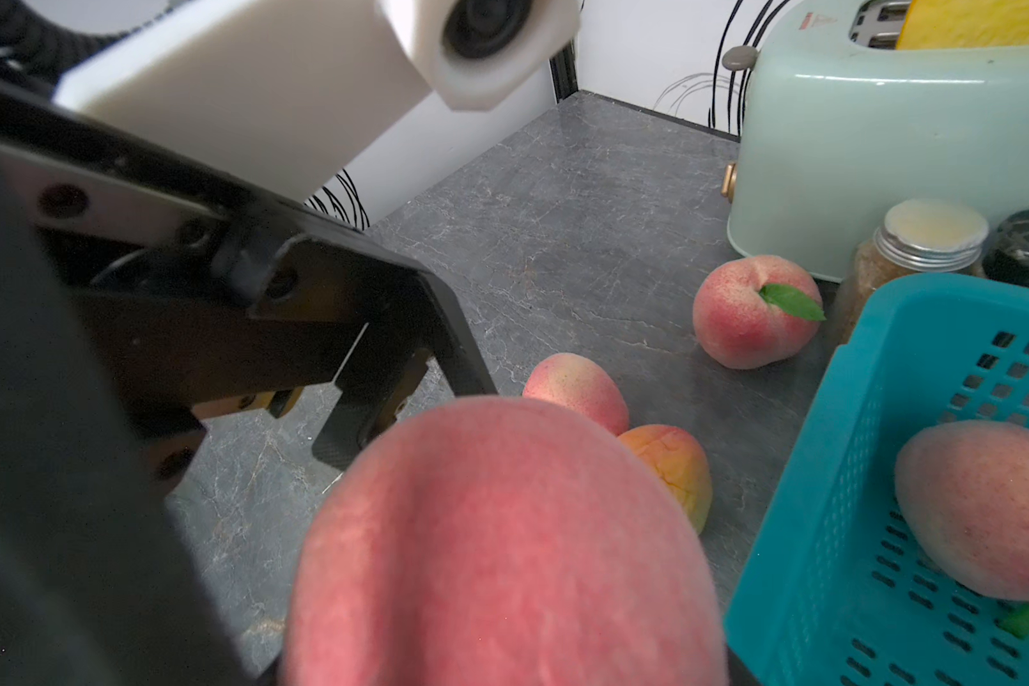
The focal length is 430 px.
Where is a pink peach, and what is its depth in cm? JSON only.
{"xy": [570, 380], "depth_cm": 28.3}
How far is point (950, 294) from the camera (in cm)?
21.0
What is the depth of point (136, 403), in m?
0.087
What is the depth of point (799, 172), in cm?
29.7
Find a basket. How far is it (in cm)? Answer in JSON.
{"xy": [851, 628], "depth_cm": 22.2}
